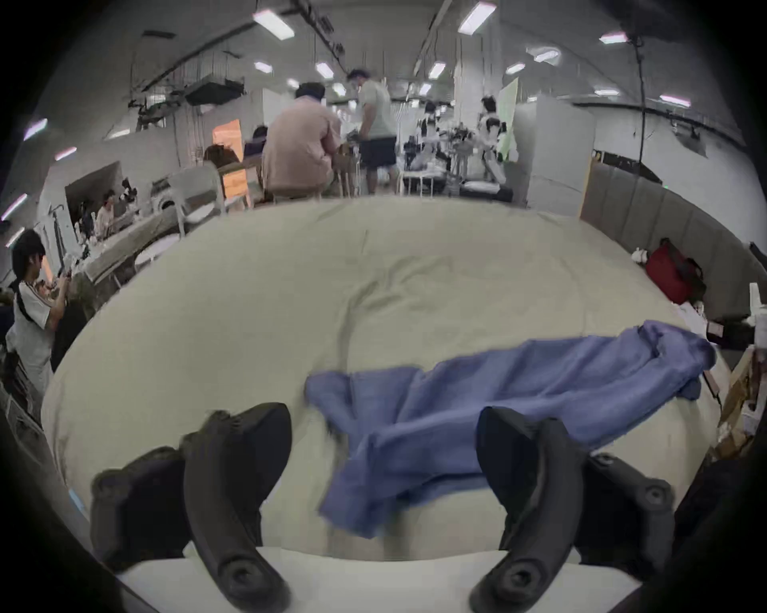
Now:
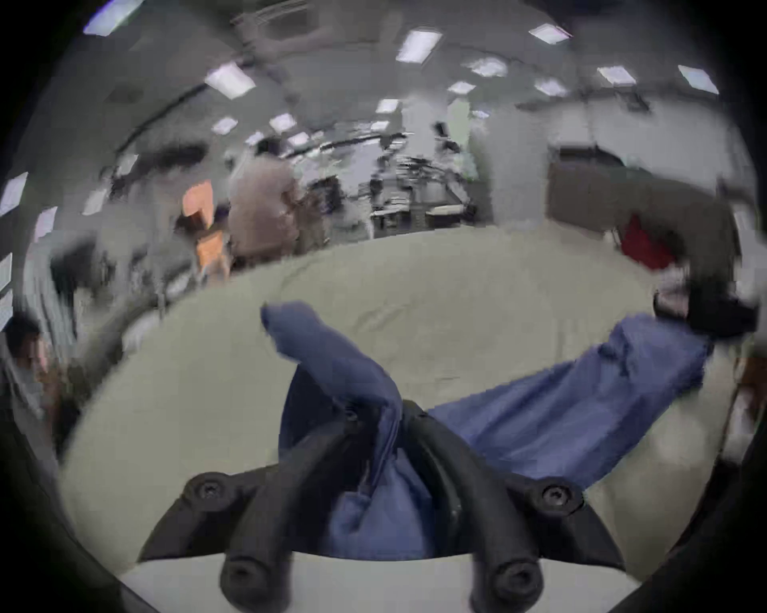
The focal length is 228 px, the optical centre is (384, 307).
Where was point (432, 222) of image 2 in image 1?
[466, 195]
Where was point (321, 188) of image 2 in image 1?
[357, 140]
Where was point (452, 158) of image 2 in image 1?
[496, 136]
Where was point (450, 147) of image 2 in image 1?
[496, 125]
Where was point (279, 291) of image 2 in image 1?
[310, 228]
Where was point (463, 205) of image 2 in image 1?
[498, 185]
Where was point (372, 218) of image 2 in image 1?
[405, 179]
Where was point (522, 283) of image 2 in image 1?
[552, 267]
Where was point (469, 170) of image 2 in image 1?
[510, 152]
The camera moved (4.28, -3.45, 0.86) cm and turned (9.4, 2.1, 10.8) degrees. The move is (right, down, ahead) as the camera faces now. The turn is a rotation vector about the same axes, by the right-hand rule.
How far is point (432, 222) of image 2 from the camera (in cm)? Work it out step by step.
Same point in image 1: (466, 195)
Lens distortion: too large to triangulate
Estimated depth ≈ 283.2 cm
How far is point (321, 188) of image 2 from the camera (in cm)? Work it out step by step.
Same point in image 1: (357, 140)
Lens distortion: too large to triangulate
Estimated depth ≈ 648.6 cm
